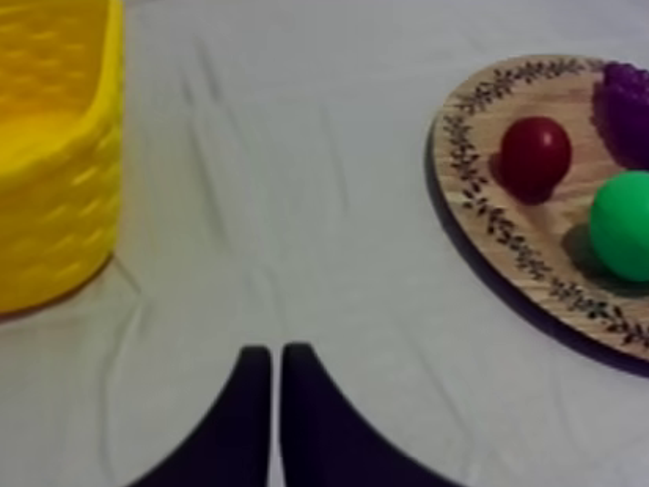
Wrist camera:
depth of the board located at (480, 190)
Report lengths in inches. The depth is 15.4in.
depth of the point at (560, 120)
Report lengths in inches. The depth is 17.7in.
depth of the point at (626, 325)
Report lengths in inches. The depth is 12.6in.
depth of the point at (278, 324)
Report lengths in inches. The depth is 13.2in.
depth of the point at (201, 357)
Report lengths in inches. The depth is 12.7in.
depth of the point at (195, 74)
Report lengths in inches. The depth is 20.0in.
